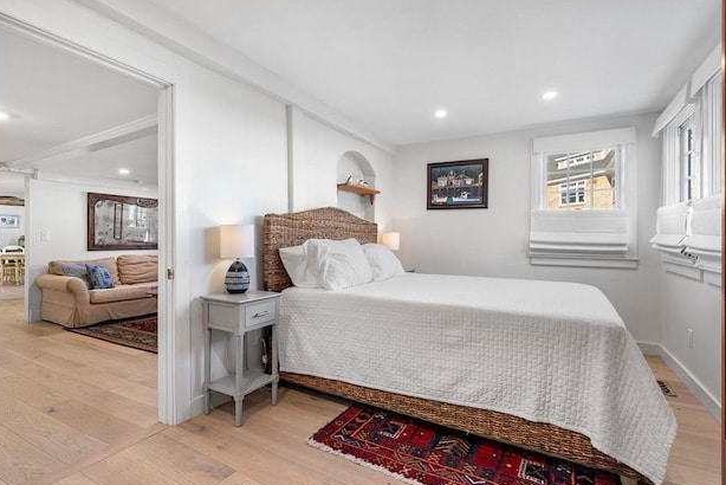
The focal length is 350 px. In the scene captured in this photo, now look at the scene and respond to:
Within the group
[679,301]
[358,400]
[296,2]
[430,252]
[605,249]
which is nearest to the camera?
[296,2]

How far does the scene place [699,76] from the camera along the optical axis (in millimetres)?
2400

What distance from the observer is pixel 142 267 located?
5.69m

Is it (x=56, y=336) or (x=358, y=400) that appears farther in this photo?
(x=56, y=336)

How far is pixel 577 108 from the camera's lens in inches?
134

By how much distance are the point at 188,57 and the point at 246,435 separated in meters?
2.36

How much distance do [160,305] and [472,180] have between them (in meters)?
3.61

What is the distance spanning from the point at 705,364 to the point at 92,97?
16.7ft

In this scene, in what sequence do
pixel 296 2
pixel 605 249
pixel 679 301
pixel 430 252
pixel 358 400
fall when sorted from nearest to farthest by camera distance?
1. pixel 296 2
2. pixel 358 400
3. pixel 679 301
4. pixel 605 249
5. pixel 430 252

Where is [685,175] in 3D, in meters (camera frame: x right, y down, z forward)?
(2.82, -0.59, 3.06)

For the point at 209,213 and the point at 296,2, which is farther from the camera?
the point at 209,213

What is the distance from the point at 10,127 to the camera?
3622 millimetres

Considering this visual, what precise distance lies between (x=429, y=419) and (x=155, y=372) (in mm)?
2396

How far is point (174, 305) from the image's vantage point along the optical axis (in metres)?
2.17

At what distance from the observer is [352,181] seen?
4.15 metres

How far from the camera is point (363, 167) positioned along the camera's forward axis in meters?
4.52

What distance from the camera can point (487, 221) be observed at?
14.1 ft

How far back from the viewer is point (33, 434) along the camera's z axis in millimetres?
2038

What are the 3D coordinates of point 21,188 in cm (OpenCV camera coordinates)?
(-780, -123, 804)

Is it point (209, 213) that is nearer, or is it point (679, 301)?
point (209, 213)

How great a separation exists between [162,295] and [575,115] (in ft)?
13.4

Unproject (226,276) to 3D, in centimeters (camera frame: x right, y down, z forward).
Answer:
(-93, 23, 238)

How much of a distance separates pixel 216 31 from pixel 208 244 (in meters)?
1.35
